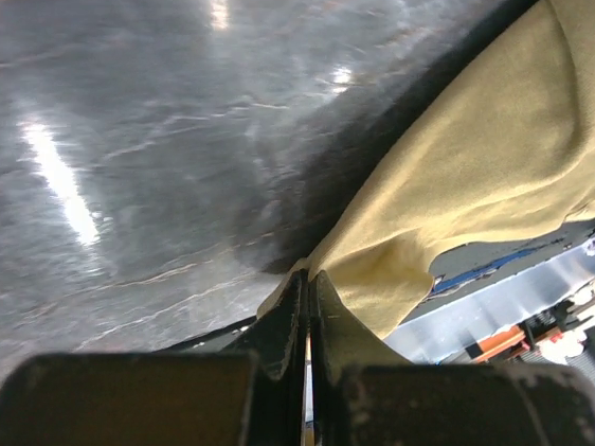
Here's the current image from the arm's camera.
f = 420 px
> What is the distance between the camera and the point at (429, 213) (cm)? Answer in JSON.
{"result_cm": 14.5}
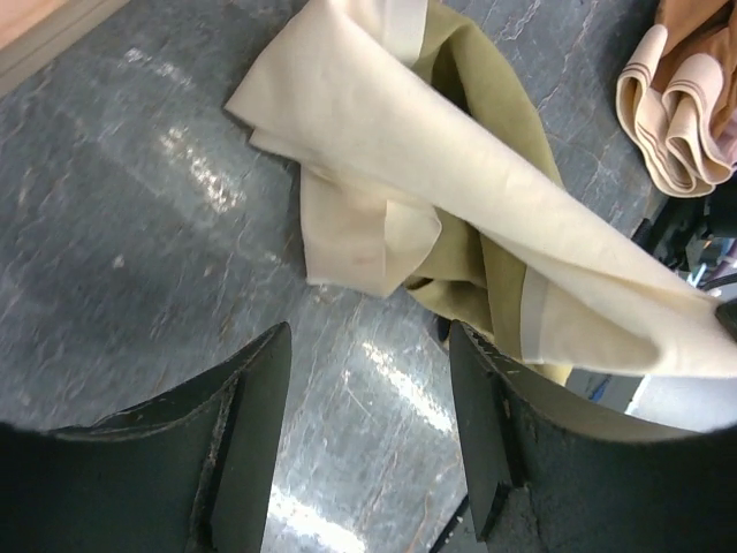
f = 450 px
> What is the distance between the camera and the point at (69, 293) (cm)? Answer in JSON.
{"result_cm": 12.5}
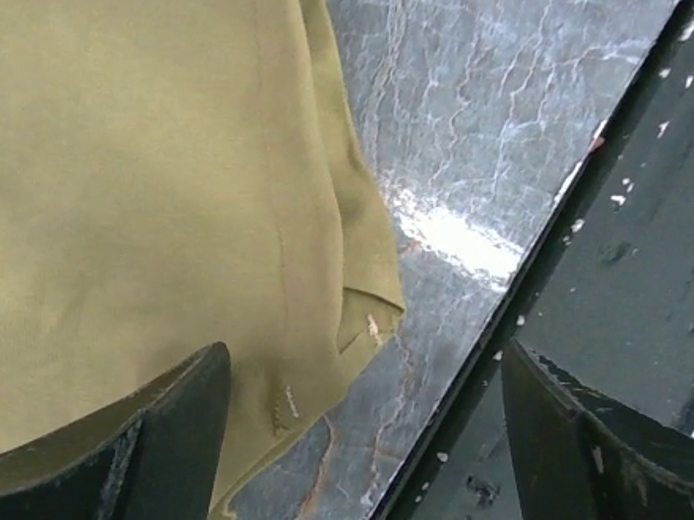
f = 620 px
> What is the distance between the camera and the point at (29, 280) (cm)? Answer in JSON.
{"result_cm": 15.9}
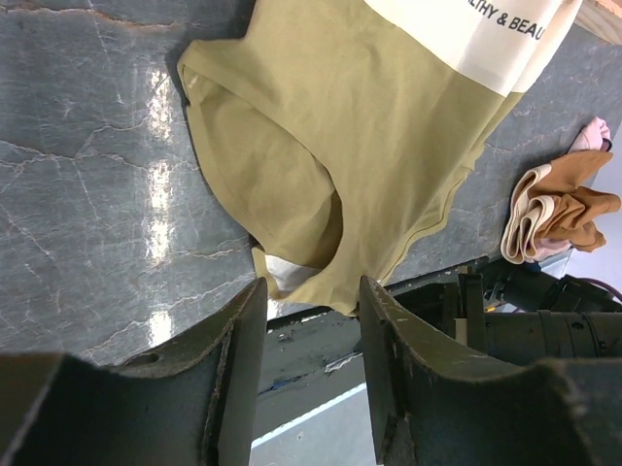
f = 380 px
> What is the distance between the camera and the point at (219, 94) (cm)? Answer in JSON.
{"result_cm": 19.0}
